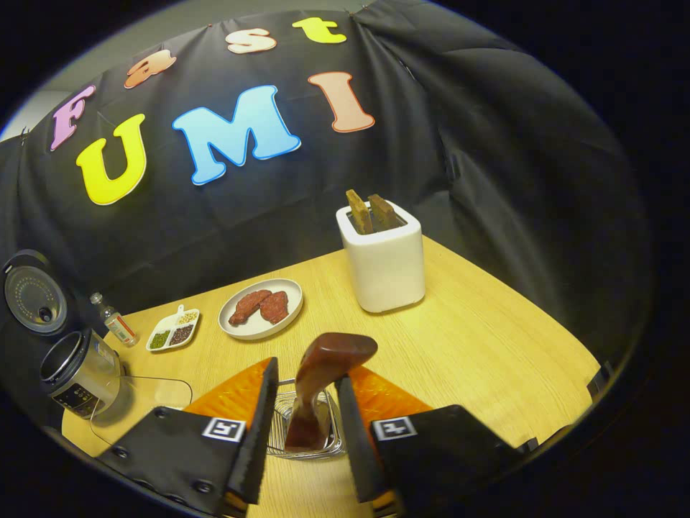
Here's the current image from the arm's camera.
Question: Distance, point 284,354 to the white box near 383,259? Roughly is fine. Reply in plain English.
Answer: A string stretched from point 284,354 to the white box near 383,259 would measure 23 cm.

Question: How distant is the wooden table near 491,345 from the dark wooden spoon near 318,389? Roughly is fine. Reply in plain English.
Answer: The Euclidean distance from the dark wooden spoon near 318,389 to the wooden table near 491,345 measures 27 cm.

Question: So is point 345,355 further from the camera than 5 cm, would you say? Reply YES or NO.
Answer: YES

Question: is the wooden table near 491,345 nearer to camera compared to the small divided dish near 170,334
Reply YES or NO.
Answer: YES

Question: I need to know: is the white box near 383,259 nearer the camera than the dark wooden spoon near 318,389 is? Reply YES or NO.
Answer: NO

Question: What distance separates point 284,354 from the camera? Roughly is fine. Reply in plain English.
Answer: Looking through the camera, point 284,354 is about 34 cm away.

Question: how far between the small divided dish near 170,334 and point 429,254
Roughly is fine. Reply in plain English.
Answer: The direct distance between the small divided dish near 170,334 and point 429,254 works out to 66 cm.

